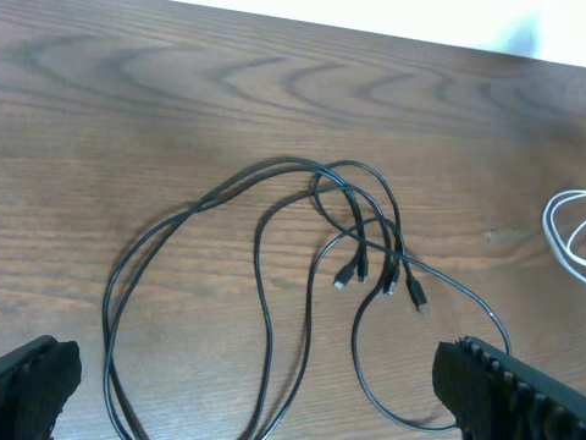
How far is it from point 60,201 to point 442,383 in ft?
1.18

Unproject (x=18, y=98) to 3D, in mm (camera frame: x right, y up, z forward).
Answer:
(-265, 118, 359)

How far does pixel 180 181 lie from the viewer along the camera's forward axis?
0.40 m

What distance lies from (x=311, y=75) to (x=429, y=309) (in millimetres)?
321

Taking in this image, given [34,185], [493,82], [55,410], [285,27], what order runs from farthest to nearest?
1. [493,82]
2. [285,27]
3. [34,185]
4. [55,410]

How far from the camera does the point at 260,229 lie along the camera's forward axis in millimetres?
420

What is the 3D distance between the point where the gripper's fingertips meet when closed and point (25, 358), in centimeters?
4.9

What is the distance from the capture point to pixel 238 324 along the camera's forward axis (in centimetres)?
38.2

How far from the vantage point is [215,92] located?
0.45m

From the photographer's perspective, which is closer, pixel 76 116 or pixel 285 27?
pixel 76 116

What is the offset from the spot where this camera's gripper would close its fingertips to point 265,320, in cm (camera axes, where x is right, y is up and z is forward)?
(-1.9, -6.6, 29.9)

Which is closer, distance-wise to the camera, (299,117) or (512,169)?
(299,117)

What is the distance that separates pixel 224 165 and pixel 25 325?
0.24m

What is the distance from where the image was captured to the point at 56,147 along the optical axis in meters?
0.36

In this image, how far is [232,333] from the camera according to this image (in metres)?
0.38

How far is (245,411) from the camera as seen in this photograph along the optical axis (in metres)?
0.36

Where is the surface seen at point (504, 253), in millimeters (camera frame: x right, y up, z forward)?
(280, -45, 551)

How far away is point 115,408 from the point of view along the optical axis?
1.050 feet

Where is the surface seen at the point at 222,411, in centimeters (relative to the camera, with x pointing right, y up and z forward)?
(-6.4, -17.3, 35.4)

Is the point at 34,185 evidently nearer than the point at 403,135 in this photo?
Yes

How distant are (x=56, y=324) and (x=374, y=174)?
0.38m

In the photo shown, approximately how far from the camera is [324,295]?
42.8 cm

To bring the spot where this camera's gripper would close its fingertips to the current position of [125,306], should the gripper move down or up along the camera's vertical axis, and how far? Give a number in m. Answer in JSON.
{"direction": "down", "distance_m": 0.044}

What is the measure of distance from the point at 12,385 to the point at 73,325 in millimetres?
297

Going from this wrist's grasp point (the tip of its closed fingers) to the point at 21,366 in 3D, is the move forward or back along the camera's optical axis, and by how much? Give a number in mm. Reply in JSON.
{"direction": "back", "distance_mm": 24}

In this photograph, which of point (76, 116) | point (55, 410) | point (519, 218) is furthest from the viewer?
point (519, 218)

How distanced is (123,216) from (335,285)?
23.0 centimetres
